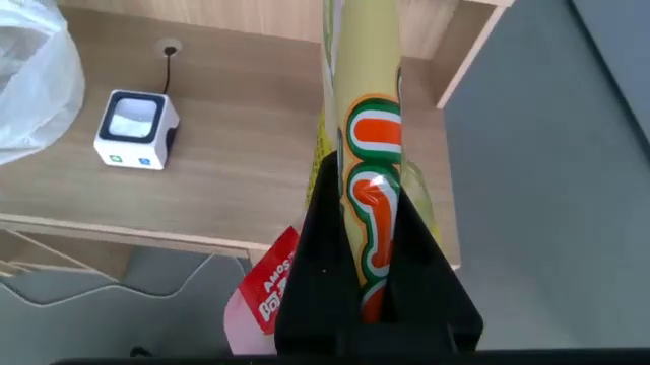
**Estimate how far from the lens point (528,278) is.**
1301mm from the camera.

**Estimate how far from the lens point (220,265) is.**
1123mm from the camera.

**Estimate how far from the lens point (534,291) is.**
1283mm from the camera.

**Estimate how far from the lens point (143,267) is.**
1093mm from the camera.

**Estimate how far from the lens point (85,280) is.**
1061mm from the camera.

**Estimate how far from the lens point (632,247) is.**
1405mm from the camera.

